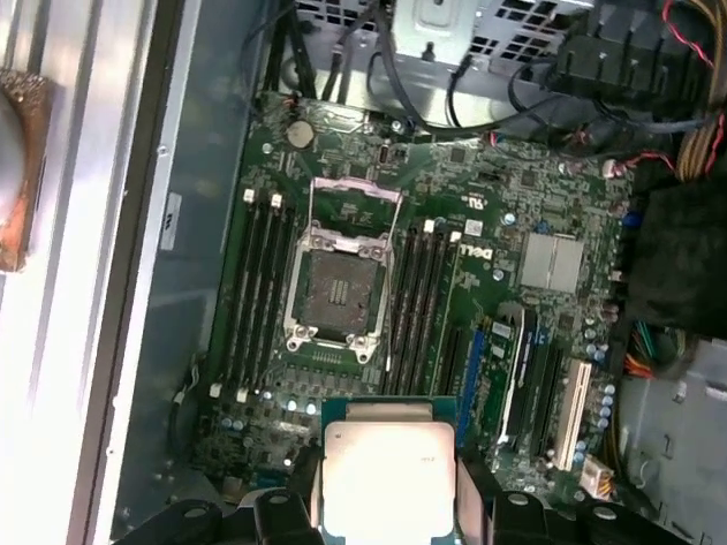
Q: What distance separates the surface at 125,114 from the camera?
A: around 369 millimetres
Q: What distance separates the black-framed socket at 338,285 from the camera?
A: around 354 millimetres
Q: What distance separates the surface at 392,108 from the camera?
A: around 362 millimetres
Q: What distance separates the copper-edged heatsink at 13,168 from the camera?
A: around 348 millimetres
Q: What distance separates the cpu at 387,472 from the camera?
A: around 146 millimetres
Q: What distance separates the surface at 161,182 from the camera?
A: around 203 millimetres
